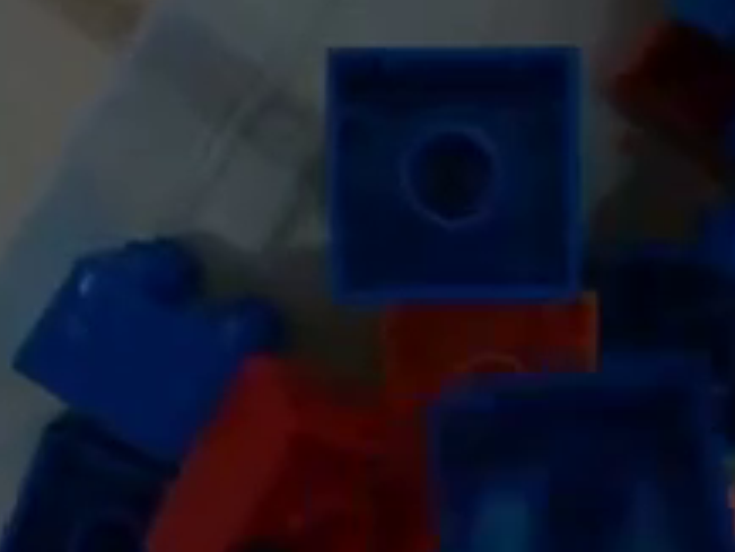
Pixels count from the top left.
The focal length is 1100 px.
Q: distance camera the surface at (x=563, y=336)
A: 158 mm
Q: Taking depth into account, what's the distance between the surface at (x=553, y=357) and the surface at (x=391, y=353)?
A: 24 mm
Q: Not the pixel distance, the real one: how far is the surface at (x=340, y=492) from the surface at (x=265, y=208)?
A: 65 mm
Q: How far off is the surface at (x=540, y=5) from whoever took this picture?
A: 188 mm
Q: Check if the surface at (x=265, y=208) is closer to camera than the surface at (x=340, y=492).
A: no
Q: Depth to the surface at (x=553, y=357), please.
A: 157 mm
